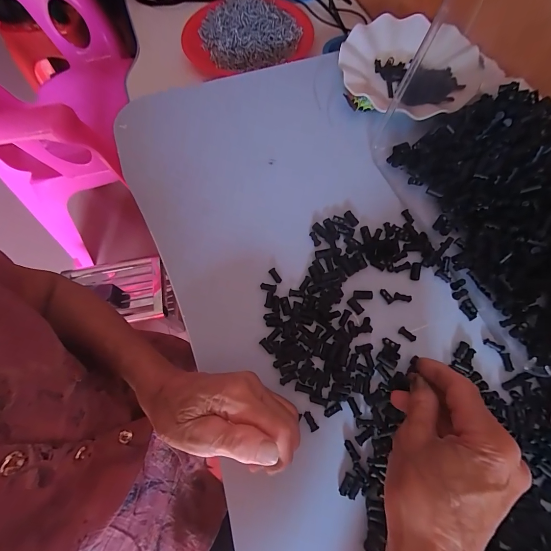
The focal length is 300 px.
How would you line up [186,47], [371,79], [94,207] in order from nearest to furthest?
1. [371,79]
2. [186,47]
3. [94,207]

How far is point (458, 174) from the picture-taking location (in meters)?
0.33

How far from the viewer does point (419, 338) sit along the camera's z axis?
0.947 ft

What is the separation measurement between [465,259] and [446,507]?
227 mm

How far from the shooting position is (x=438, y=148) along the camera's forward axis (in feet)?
1.11

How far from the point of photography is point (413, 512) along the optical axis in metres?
0.16

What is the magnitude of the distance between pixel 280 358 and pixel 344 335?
0.07 meters

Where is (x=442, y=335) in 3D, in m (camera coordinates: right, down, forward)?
(0.164, 0.059, 0.290)

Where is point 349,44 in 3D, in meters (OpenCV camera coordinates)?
(0.104, -0.322, 0.413)

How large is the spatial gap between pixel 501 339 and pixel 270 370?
222mm

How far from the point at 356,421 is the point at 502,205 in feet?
0.88

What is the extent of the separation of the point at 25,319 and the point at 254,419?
0.19 m

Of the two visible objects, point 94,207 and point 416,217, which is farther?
point 94,207

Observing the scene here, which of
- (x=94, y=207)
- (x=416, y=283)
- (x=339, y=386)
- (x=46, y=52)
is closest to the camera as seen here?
(x=339, y=386)

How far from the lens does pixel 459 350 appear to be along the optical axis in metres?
0.28

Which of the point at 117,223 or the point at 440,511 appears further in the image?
the point at 117,223

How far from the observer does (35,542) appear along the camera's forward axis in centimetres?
20.6

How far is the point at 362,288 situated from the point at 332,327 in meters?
0.05

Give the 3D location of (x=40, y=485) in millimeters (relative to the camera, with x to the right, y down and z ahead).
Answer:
(-162, 145, 204)

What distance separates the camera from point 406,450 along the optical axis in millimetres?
183

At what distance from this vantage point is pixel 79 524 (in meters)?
0.22

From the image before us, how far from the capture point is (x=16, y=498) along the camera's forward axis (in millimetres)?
186

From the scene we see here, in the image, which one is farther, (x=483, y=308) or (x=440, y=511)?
(x=483, y=308)
